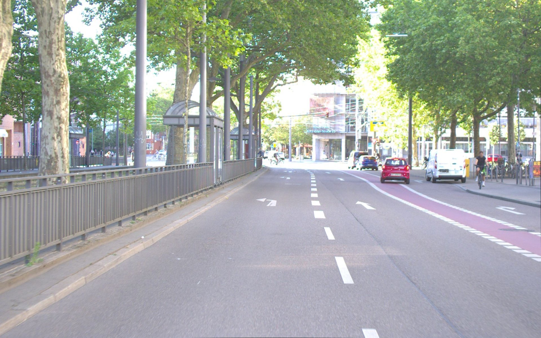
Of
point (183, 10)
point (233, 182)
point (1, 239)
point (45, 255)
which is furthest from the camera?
point (233, 182)

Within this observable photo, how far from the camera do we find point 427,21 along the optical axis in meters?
61.2

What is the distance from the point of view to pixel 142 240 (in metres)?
16.0

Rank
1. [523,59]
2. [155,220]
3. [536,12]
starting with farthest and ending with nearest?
[536,12]
[523,59]
[155,220]

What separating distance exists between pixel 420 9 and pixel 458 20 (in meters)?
4.67

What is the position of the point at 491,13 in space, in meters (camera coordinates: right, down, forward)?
(13.73, -9.29, 59.56)

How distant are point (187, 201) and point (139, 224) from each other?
7.11 m

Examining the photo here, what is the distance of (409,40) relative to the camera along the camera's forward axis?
67.5 m

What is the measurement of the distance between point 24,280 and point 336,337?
144 inches

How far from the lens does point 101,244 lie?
14.2 meters

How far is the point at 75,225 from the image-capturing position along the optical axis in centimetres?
1255

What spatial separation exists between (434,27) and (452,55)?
6.74 ft

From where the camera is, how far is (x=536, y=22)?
6249 centimetres

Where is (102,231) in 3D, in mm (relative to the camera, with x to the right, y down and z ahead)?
(-2445, 961, 14234)

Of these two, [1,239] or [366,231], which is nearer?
[1,239]

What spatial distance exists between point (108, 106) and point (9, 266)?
65066 millimetres

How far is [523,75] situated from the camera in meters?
66.2

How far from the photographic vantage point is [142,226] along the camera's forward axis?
1731 centimetres

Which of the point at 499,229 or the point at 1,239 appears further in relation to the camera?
the point at 499,229

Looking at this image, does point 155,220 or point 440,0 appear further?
point 440,0

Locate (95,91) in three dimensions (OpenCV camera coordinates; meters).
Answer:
(-13.06, -5.57, 72.74)

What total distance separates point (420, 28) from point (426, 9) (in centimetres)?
135

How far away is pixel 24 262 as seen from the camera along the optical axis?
33.9ft
